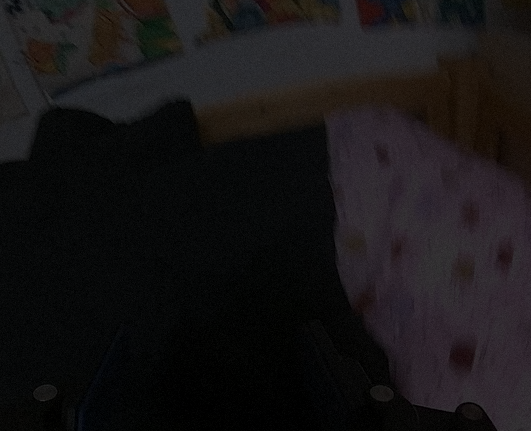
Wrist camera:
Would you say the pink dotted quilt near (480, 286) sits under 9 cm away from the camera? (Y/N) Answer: N
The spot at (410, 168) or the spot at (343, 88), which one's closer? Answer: The spot at (410, 168)
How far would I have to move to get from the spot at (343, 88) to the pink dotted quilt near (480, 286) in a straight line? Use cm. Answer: 35.5 cm
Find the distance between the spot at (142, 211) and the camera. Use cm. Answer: 27.2 cm
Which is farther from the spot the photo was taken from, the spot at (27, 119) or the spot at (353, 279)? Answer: The spot at (27, 119)
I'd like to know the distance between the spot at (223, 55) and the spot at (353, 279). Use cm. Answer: 40.4 cm
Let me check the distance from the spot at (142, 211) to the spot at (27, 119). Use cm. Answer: 43.4 cm
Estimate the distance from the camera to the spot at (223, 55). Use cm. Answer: 47.0 cm
